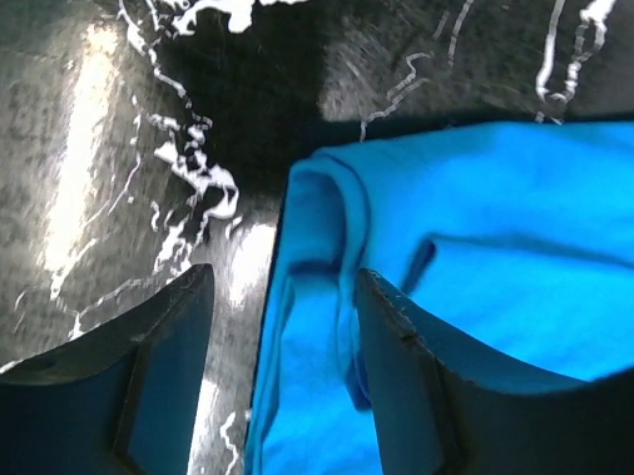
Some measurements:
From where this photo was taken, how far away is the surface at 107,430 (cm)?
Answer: 6.6 cm, roughly.
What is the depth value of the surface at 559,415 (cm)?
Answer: Roughly 4.7 cm from the viewpoint.
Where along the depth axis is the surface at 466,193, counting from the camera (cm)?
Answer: 15.9 cm.
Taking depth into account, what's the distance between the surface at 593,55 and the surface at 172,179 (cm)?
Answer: Roughly 13.8 cm.
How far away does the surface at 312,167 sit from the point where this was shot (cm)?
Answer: 15.1 cm.
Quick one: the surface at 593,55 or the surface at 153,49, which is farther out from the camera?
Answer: The surface at 593,55 is further away.
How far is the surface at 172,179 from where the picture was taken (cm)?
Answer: About 14.8 cm.
